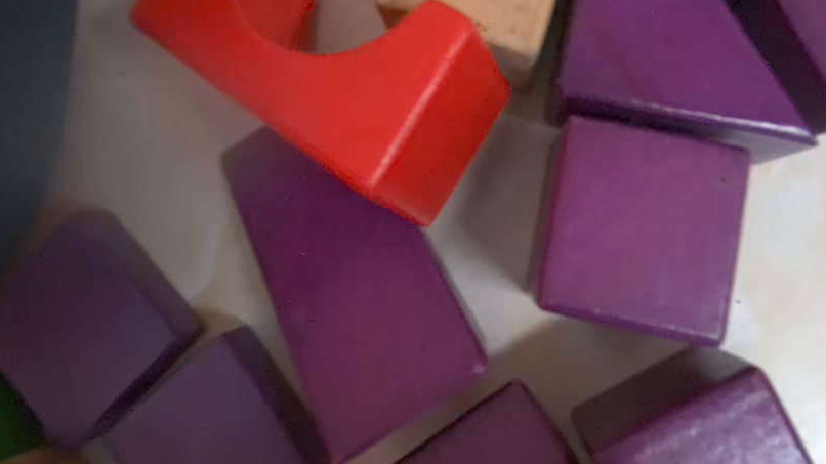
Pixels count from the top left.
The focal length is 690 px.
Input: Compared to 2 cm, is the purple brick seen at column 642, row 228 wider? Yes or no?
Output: Yes
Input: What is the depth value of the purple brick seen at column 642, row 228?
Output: 10.7 cm
